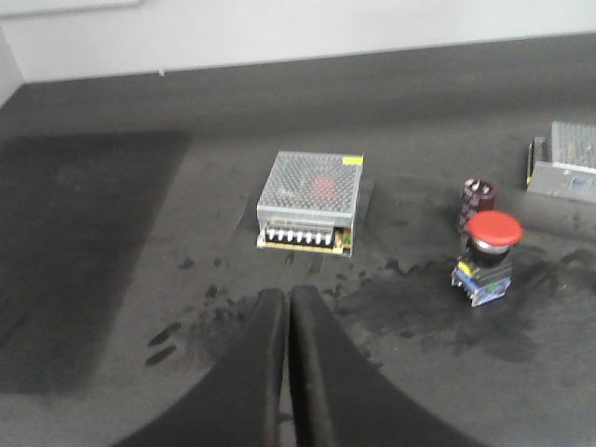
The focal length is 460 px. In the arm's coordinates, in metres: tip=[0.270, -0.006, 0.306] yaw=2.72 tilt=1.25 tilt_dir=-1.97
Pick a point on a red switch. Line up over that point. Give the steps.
Red switch: at (486, 256)
Going straight down, the gripper lands: below the image
Gap right in the image ≈ 0.151 m
Gap up in the image ≈ 0.176 m
Image right, in the arm's axes = (cos(yaw), sin(yaw)) = (cos(2.72), sin(2.72)) = (-0.912, 0.409)
Image up, in the arm's axes = (-sin(yaw), cos(yaw)) = (-0.409, -0.912)
Move = gap right × image right + gap up × image up = 0.151 × (-0.912, 0.409) + 0.176 × (-0.409, -0.912) = (-0.210, -0.099) m
Target = tip + move = (0.270, -0.006) + (-0.210, -0.099) = (0.060, -0.105) m
Distance to move = √((-0.210)² + (-0.099)²) = 0.232 m
Lined up before moving (within 0.02 m)? 0.232 ≥ 0.02, so no
